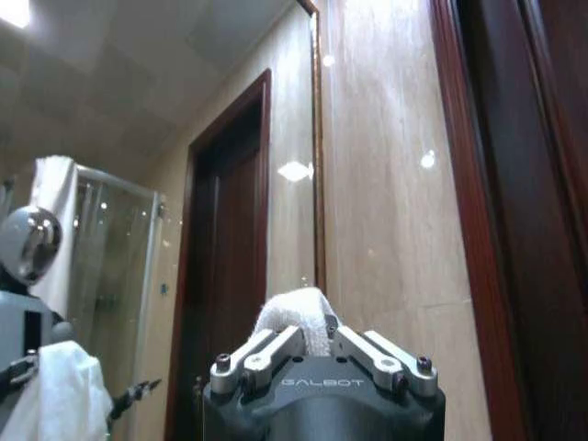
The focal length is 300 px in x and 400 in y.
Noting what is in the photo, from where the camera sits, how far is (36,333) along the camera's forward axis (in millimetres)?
889

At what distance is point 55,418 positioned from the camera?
61.3 cm

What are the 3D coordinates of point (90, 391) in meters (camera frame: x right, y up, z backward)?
(-0.469, -0.281, -0.663)

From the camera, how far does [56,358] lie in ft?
2.139

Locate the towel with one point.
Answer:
[299,313]

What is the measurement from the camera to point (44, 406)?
608 mm

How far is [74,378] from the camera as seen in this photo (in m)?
0.655

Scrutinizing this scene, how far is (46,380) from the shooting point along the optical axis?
626 millimetres

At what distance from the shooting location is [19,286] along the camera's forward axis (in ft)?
3.018

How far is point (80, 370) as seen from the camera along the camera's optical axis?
26.17 inches
